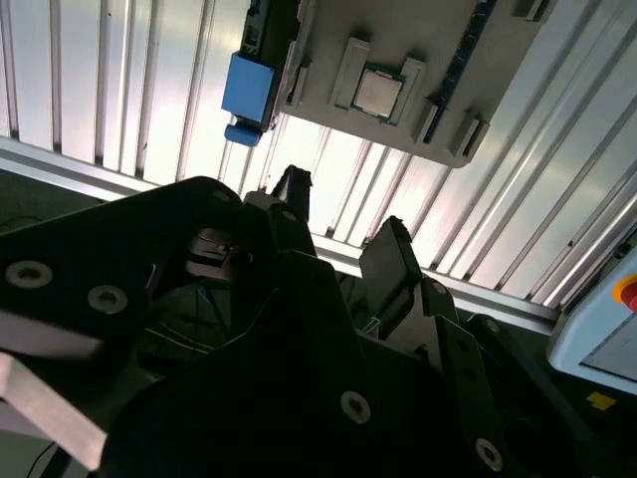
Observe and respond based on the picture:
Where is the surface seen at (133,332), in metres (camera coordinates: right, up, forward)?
(-0.030, -0.016, 0.065)

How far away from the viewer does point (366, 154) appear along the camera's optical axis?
36.8cm

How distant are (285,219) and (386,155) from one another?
275mm

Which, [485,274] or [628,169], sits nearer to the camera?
[628,169]

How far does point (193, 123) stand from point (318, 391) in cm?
34.3

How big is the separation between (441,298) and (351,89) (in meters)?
0.248

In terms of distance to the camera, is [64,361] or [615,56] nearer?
[64,361]

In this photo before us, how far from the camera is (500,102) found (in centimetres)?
33.0

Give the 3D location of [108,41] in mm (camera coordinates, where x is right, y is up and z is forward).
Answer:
(-174, 164, 327)

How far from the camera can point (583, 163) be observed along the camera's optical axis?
0.360 m

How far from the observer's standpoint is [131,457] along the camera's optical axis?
0.051m

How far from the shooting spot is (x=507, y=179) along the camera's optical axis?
0.373 metres

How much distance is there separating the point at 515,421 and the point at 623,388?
0.514m

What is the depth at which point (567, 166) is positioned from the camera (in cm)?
36.3

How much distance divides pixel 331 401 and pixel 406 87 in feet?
0.995

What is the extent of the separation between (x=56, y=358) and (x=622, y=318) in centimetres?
49.4

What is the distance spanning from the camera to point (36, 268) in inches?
2.53

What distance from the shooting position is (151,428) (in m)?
0.055

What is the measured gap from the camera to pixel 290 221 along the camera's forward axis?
11.2 centimetres

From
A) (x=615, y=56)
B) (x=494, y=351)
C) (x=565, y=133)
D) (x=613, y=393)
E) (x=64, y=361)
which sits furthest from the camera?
(x=613, y=393)

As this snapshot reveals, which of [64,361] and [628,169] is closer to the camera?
[64,361]

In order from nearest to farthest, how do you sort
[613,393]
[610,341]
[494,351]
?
[494,351] → [610,341] → [613,393]

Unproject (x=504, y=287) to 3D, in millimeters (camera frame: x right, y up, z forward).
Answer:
(209, -56, 439)
